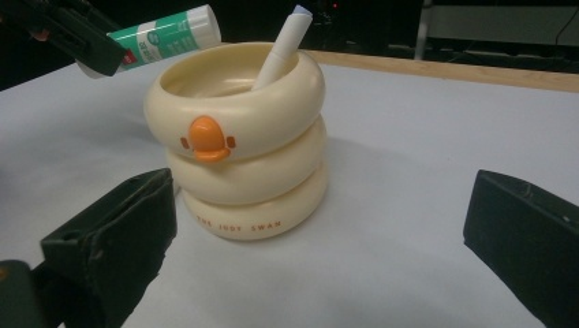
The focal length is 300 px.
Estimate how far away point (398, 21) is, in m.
1.619
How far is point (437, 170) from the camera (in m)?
0.226
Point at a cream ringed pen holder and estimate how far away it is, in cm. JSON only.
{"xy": [242, 135], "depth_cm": 13.6}
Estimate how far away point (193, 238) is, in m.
0.201
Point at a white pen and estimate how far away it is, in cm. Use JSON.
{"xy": [298, 21], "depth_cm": 16.1}
